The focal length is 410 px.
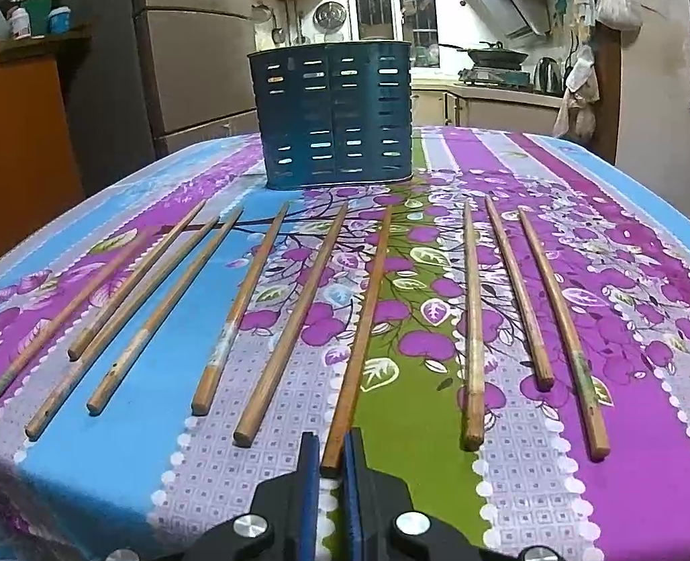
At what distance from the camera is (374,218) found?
30.8cm

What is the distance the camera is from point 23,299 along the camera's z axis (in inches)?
10.09

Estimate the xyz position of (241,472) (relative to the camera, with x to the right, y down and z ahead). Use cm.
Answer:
(-3.4, 6.2, 12.0)

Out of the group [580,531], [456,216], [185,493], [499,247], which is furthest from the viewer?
[456,216]

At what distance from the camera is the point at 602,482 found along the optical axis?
0.103m

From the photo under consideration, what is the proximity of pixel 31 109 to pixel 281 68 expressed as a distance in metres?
0.833

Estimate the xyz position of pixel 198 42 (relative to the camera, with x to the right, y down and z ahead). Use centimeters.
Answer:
(-39.6, -68.8, 97.2)

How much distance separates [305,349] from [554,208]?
0.273m

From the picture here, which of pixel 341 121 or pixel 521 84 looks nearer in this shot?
pixel 341 121

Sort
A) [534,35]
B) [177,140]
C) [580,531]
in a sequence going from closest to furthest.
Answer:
[580,531], [177,140], [534,35]

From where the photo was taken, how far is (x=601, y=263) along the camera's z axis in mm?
237

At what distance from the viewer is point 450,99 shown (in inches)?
91.90

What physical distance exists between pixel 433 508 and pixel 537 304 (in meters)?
0.130

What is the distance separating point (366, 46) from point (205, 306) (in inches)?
10.54

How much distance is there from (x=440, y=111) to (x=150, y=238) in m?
3.049

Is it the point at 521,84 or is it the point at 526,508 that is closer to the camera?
the point at 526,508

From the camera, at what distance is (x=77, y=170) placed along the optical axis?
920 millimetres

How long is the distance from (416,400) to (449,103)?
2633 millimetres

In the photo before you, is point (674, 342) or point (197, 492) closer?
point (197, 492)

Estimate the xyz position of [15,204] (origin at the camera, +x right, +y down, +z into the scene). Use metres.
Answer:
(-0.754, -0.214, 0.720)

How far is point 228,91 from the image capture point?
115.5 centimetres

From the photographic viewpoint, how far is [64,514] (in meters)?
0.113

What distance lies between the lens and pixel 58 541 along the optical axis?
0.120 m
